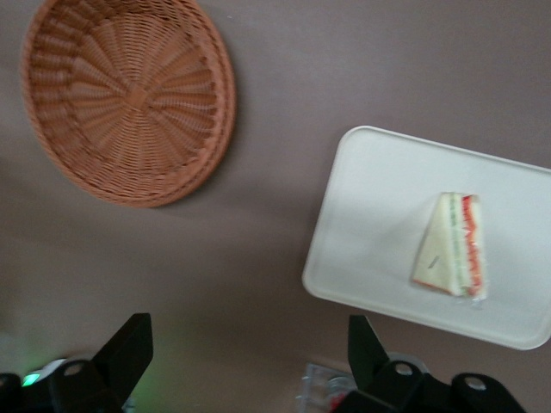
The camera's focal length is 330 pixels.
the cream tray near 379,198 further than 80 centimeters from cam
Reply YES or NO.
NO
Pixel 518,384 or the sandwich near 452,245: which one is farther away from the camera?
It would be pixel 518,384.
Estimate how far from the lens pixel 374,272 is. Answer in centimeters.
Depth: 50.6 centimeters.
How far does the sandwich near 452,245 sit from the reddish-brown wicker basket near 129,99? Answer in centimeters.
Just about 47.8 centimeters.
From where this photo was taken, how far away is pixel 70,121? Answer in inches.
19.0 inches from the camera.
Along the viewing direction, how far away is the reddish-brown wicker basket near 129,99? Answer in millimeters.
Roughly 470 millimeters.
